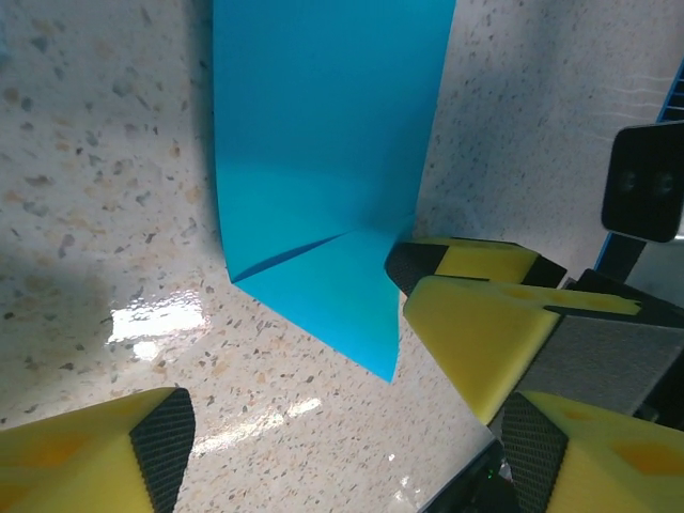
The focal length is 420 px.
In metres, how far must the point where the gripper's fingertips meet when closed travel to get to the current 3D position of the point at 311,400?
0.085

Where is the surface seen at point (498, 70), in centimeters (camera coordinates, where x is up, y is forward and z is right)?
(8.4, 18.7, 7.1)

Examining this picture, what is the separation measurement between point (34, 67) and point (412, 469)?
319 millimetres

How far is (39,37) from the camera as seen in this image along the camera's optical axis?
7.0 centimetres

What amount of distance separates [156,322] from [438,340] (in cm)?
7.7

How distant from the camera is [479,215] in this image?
22.9 centimetres

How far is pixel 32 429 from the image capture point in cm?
7.1

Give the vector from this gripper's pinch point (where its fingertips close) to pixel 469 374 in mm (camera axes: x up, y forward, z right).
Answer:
(2, 20, 33)

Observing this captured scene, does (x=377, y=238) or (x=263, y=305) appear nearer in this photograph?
(x=263, y=305)

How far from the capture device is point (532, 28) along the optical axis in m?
0.197

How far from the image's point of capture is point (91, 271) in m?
0.090

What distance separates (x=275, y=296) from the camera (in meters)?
0.131

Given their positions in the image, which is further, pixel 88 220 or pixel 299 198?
pixel 299 198

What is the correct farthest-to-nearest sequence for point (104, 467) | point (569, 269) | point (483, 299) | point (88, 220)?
point (569, 269), point (483, 299), point (88, 220), point (104, 467)

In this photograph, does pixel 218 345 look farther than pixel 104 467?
Yes

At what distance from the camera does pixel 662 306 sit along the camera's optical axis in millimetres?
125

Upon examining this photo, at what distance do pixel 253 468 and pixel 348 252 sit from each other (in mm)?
92

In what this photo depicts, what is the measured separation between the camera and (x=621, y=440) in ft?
0.228

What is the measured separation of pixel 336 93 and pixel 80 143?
0.228 ft

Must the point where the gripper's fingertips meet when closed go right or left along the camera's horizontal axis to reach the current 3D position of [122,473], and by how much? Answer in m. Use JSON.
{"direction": "left", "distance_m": 0.037}

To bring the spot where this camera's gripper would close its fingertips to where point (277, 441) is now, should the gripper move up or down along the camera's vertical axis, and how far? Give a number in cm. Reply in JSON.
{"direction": "down", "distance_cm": 4.0}

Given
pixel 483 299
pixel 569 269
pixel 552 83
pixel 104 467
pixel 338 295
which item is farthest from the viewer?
pixel 569 269

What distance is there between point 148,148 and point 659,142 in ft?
0.545

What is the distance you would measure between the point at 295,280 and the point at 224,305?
2.4 centimetres

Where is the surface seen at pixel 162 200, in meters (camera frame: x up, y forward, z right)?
(0.013, 0.096, -0.042)

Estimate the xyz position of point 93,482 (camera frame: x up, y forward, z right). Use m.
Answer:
(-0.033, 0.060, -0.036)

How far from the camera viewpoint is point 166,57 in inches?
3.38
